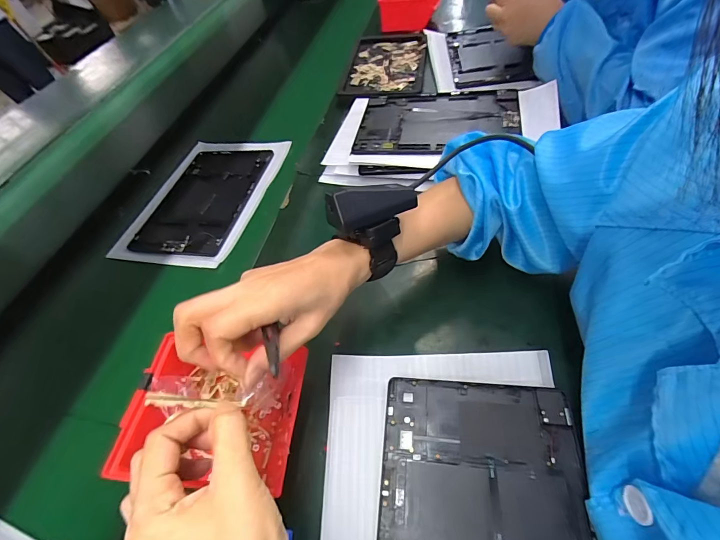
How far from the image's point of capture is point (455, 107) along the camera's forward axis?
55.6 cm

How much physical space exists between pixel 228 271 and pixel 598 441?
0.430 m

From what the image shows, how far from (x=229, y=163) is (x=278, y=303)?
470 millimetres

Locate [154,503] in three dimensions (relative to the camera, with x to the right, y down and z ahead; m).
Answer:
(-0.100, 0.114, 0.173)

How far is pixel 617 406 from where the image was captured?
236 millimetres

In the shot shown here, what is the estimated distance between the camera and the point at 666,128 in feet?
0.655

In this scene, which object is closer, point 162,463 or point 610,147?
point 162,463

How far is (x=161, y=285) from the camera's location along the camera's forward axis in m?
0.482

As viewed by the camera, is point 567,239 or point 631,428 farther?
point 567,239

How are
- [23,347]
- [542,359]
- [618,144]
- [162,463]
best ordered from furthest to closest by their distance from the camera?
1. [23,347]
2. [542,359]
3. [618,144]
4. [162,463]

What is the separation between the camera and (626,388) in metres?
0.228

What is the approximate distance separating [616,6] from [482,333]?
0.543m

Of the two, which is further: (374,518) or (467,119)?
(467,119)

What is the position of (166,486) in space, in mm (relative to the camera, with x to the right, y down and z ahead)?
(-98, 110, 180)

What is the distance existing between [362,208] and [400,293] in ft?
0.562

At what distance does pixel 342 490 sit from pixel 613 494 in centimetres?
19.0

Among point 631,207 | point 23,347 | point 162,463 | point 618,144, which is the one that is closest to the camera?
point 162,463

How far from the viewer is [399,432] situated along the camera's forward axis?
1.024 ft

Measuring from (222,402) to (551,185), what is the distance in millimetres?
280

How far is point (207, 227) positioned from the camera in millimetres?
533

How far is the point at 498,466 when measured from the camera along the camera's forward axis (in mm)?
286

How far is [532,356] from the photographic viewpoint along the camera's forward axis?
0.329m

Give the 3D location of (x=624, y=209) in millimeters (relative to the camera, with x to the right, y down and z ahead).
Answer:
(158, -36, 213)
